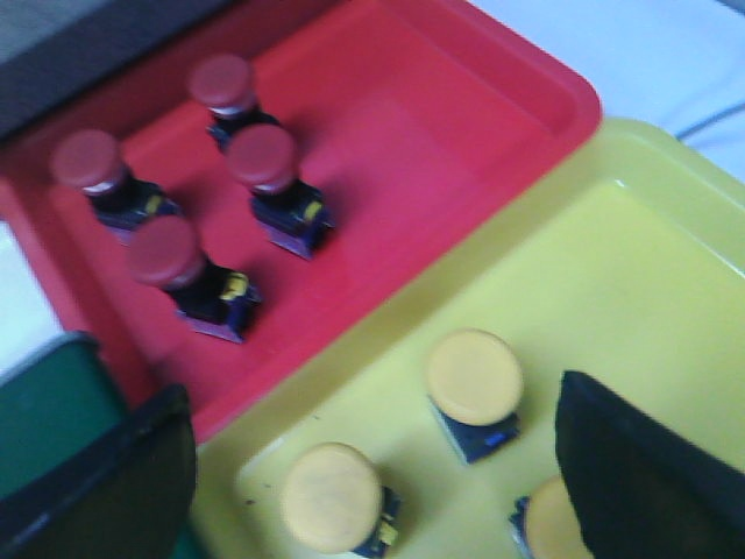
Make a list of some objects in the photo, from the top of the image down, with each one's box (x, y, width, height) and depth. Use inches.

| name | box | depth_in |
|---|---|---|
| red tray | [0, 0, 599, 440] | 15.3 |
| bottle with red cap | [187, 54, 91, 97] | 12.5 |
| yellow tray | [193, 121, 552, 438] | 12.5 |
| bottle with red cap | [226, 125, 108, 135] | 12.4 |
| bottle with red cap | [50, 129, 130, 116] | 12.0 |
| bottle with red cap | [128, 215, 134, 129] | 10.6 |
| bottle with yellow cap | [426, 328, 97, 136] | 8.7 |
| bottle with yellow cap | [281, 443, 121, 115] | 8.2 |
| bottle with yellow cap | [510, 476, 83, 83] | 7.9 |

